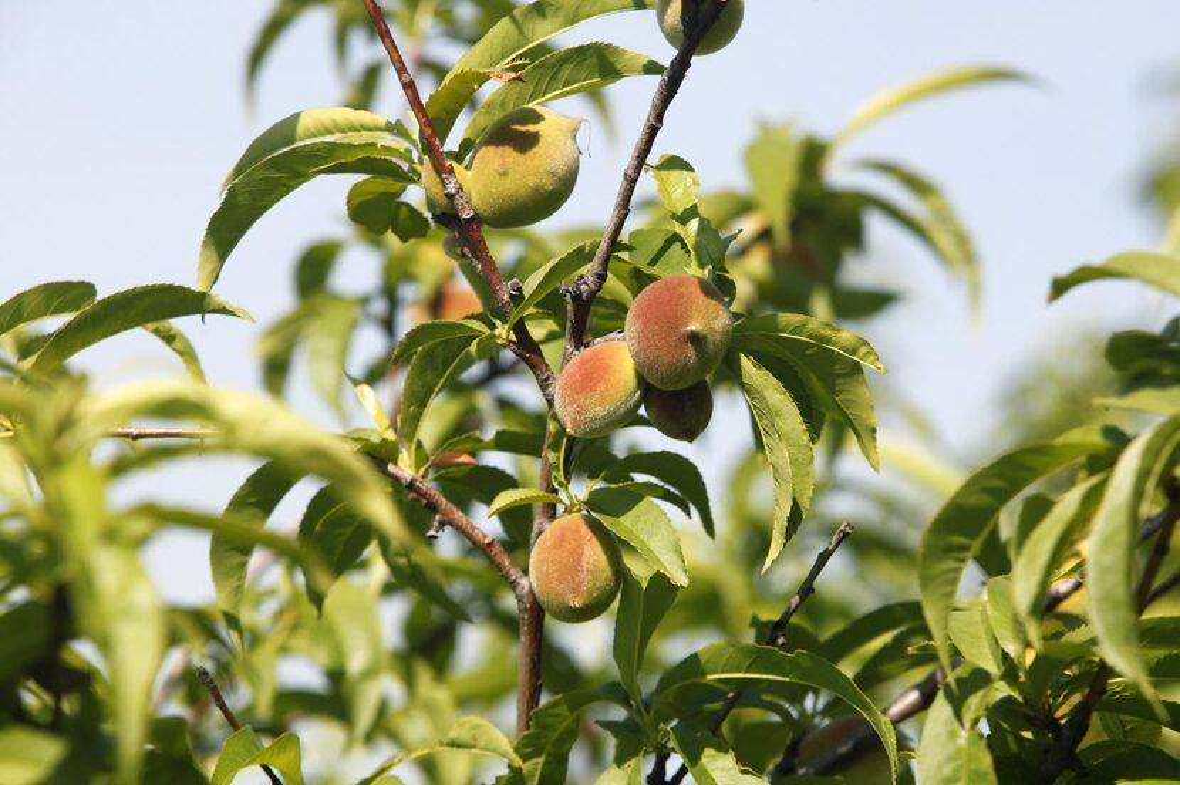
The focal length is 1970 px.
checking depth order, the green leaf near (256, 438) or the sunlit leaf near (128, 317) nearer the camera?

The green leaf.

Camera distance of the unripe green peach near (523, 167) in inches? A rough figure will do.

32 inches.

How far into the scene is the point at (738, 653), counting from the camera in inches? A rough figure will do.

31 inches.

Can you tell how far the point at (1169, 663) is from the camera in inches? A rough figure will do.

30 inches.

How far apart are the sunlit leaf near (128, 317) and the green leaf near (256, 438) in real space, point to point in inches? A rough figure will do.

9 inches.

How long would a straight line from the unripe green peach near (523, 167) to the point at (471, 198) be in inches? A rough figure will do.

1 inch.

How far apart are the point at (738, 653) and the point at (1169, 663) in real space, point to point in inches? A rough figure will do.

7 inches.

